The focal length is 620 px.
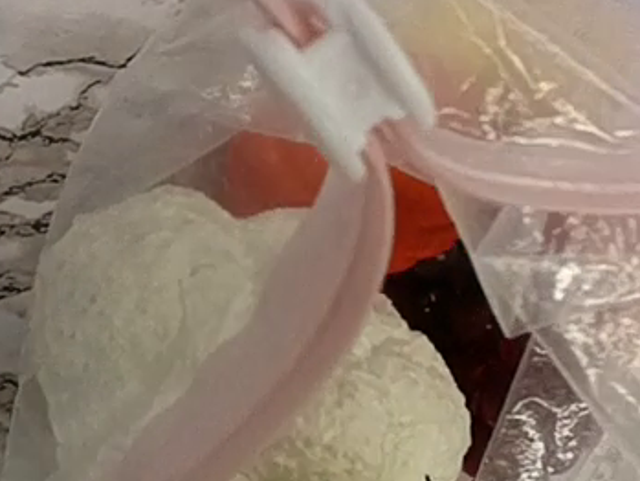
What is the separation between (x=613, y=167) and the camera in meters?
0.073

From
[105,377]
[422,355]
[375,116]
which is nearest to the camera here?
[375,116]

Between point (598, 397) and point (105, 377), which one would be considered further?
point (105, 377)

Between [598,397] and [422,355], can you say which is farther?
[422,355]

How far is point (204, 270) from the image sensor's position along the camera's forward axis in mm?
110

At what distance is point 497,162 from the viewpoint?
0.073m

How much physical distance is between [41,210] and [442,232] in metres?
0.119

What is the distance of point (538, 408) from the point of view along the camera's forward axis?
0.171 meters

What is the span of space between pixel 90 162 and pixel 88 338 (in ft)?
0.253

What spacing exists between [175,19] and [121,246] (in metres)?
0.118

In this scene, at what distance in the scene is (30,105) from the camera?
0.162 metres

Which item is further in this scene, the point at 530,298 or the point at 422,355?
the point at 422,355

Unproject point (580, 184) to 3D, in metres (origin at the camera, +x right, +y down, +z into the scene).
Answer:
(0.032, -0.007, 0.072)

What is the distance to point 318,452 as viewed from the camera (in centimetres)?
10.5

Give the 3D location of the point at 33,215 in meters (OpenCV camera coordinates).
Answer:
(-0.078, -0.008, 0.157)

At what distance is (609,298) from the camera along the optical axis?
7.8 cm

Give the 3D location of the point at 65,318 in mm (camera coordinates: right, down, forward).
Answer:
(-50, 15, 114)

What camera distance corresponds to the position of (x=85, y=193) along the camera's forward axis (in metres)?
0.165

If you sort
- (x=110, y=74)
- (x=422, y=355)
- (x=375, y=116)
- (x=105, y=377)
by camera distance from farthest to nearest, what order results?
(x=110, y=74) → (x=422, y=355) → (x=105, y=377) → (x=375, y=116)

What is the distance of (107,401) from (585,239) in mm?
82

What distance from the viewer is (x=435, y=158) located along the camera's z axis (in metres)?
0.073

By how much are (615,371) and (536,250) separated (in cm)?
2.4

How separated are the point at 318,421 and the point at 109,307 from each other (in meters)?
0.044
